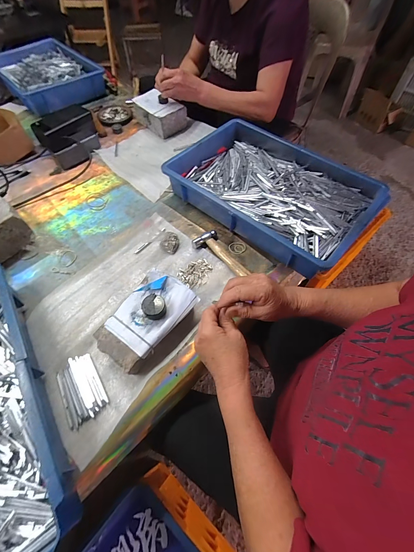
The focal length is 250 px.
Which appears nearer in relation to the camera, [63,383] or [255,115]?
[63,383]

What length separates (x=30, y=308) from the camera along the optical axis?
468 mm

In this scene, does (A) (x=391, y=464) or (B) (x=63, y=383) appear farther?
(B) (x=63, y=383)

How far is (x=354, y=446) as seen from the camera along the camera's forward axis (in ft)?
0.672

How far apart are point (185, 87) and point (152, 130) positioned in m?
0.153

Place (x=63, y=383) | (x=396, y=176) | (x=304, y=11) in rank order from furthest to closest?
1. (x=396, y=176)
2. (x=304, y=11)
3. (x=63, y=383)

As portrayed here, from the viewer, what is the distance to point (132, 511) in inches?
19.96

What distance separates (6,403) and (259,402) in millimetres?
405

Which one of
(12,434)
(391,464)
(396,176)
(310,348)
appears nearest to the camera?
(391,464)

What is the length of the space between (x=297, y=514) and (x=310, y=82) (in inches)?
86.22

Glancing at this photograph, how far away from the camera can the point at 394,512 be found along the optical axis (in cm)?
15.5

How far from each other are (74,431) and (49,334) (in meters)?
0.160

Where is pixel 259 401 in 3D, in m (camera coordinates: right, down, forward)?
(0.099, 0.238, 0.466)

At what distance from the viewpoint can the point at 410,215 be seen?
45.32 inches

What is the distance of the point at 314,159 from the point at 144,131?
0.501m

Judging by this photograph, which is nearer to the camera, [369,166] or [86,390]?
[86,390]

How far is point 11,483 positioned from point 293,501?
34.5cm

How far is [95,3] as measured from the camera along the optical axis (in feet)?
5.091

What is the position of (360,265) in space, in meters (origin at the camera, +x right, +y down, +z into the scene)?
(0.667, -0.047, 1.072)

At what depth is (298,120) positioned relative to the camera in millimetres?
1664

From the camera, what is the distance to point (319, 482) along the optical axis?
0.720 feet

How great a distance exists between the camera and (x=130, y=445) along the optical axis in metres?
0.389

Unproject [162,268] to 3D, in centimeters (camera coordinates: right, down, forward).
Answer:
(-9.3, -1.5, 51.0)
